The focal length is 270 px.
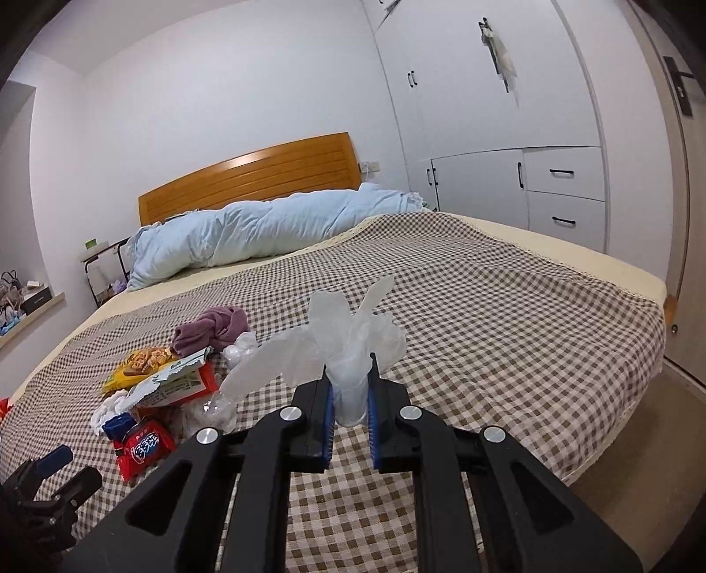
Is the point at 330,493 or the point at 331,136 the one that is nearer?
the point at 330,493

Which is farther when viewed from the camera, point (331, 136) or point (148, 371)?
point (331, 136)

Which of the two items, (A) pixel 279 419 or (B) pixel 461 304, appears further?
(B) pixel 461 304

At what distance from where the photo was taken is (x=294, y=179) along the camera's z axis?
73.17 inches

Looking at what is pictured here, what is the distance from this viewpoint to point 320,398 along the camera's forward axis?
3.46 inches

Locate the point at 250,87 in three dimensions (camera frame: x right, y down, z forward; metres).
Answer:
(-0.800, -1.623, 1.597)

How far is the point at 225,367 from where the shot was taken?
0.32 meters

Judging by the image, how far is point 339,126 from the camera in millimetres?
1869

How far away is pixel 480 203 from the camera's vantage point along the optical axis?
1366mm

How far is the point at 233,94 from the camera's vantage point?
1.58 meters

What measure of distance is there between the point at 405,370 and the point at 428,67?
1.85 meters

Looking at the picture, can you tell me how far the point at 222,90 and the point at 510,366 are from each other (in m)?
2.45

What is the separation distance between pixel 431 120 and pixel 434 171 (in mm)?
374

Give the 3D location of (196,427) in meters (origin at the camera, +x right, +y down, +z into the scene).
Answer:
(-0.153, 0.133, 0.213)

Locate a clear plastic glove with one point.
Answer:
[340,347]

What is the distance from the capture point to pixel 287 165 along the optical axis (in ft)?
5.96

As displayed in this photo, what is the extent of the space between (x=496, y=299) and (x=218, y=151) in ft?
6.96

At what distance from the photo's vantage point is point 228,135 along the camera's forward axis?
1684mm
